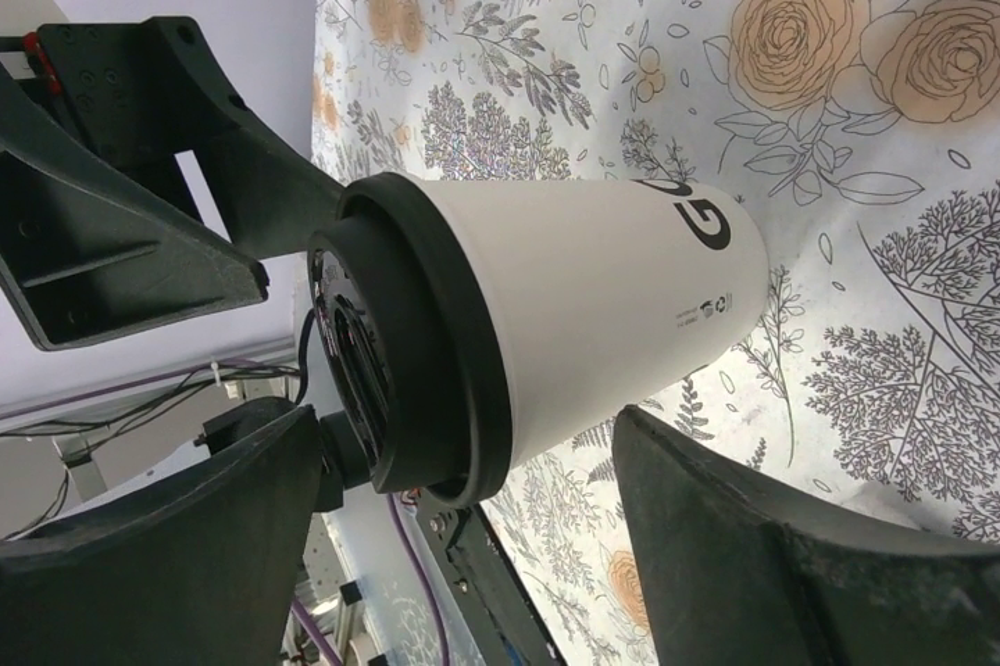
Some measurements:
The left/right gap between the gripper fingers and the floral cloth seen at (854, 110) measures 10.1 centimeters right.
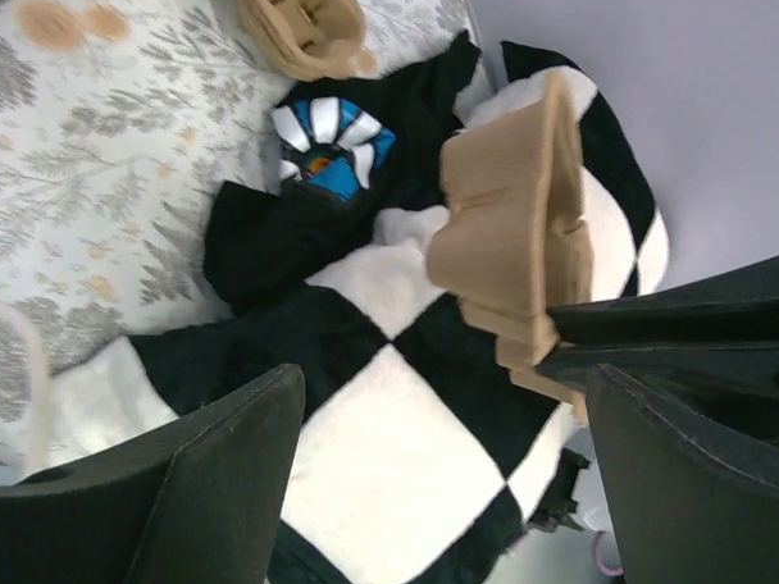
The left/right gap between the gripper fingers and the floral cloth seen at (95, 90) measures 28.7 centimeters left.
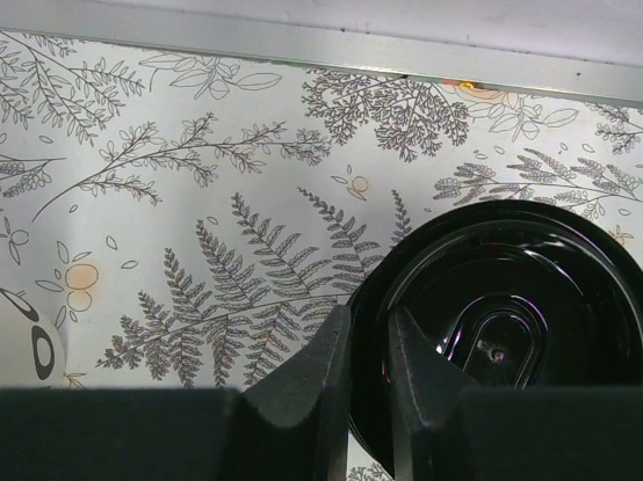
The left/right gap between the gripper fingers and the round black plastic lid measures 4.7 centimeters right.
